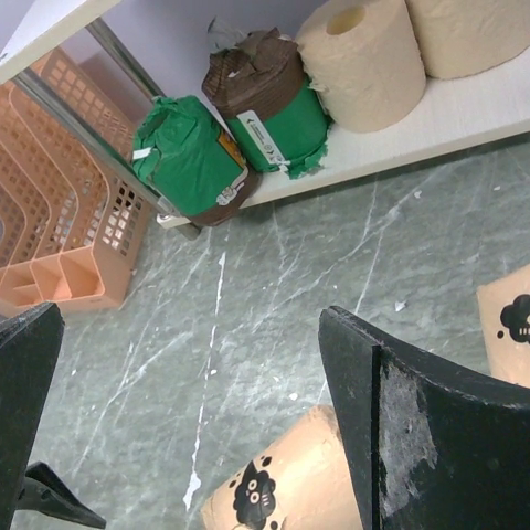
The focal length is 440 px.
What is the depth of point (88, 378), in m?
0.655
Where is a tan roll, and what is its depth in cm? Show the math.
Location: (359, 52)
Edges: (313, 77), (417, 47)
Size in the image = sqrt((417 - 313)^2 + (77 - 47)^2) = 108 px
True size: about 10.6 cm
Distance = focal length * true size / size in the image = 440 * 10.6 / 108 = 43.2 cm
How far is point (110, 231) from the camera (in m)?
0.713
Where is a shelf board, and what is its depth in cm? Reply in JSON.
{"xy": [491, 105], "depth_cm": 42.1}
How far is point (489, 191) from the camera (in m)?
0.446
